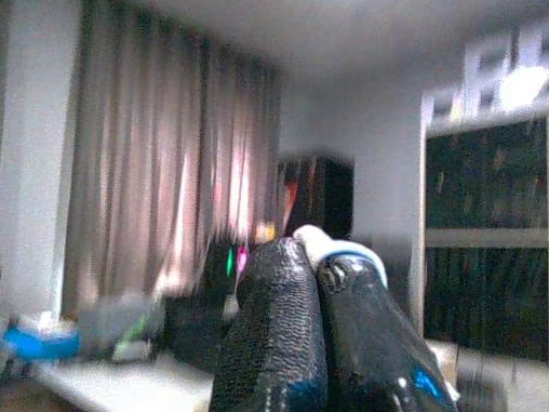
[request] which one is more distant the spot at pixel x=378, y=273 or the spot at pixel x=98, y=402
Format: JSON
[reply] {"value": "spot at pixel x=98, y=402"}
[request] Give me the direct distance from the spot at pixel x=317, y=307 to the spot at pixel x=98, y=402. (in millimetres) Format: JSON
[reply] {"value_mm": 1072}
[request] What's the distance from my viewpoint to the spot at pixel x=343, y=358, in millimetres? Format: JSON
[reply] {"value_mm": 64}
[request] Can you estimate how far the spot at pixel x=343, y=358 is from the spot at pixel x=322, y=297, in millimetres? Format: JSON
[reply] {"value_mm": 15}
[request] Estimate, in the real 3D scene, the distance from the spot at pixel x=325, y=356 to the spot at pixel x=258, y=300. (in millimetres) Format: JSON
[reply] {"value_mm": 14}
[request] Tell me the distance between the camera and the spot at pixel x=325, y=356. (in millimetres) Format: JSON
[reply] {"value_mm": 66}
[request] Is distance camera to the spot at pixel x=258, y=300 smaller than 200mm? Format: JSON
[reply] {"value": true}
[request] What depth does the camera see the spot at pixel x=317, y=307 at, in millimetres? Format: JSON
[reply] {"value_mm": 73}
